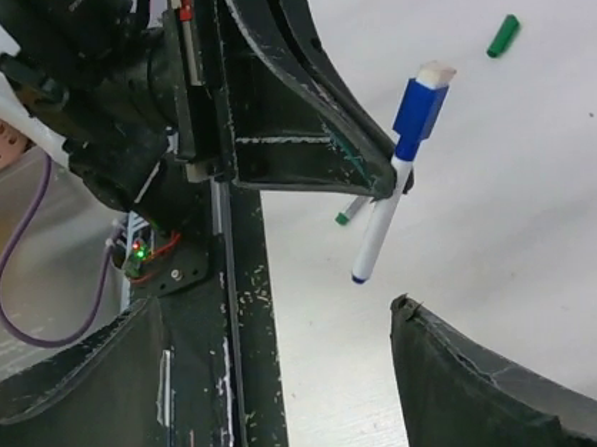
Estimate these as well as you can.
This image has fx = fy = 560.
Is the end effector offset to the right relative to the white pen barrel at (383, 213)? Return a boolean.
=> False
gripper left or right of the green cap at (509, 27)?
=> Left
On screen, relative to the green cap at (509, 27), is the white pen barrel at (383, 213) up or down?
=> Down
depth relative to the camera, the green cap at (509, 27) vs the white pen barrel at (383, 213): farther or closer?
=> Farther
